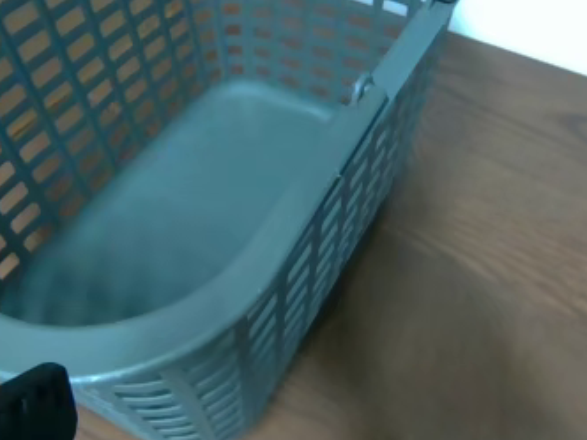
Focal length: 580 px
(1) How far does the spot at pixel <352, 366> lie from the point of view of this shot? Report lengths in m. Tell me briefly.
Solution: That's 0.470 m.
(2) what depth is the spot at pixel <398, 76> at
Report lengths in m. Tell me briefly.
Solution: Roughly 0.272 m.
(3) Which is farther out, the spot at pixel <11, 60> or the spot at pixel <573, 129>? Tell me briefly.
Solution: The spot at pixel <573, 129> is more distant.
(4) Which object has the greater depth, the spot at pixel <373, 53> or the spot at pixel <13, 158>? Tell me briefly.
Solution: The spot at pixel <373, 53> is the farther one.
